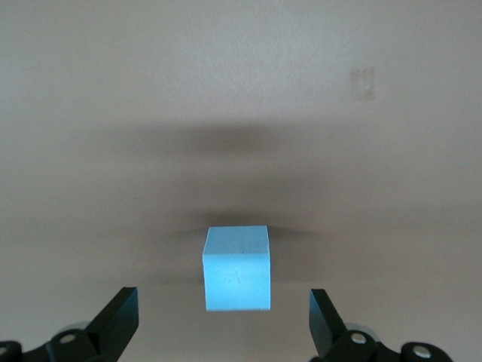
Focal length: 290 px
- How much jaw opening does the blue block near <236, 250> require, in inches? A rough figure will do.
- Around 2 in across.
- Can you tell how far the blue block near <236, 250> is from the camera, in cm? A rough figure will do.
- Somewhere near 25 cm.
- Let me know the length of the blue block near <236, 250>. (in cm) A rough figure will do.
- About 8 cm, I think.
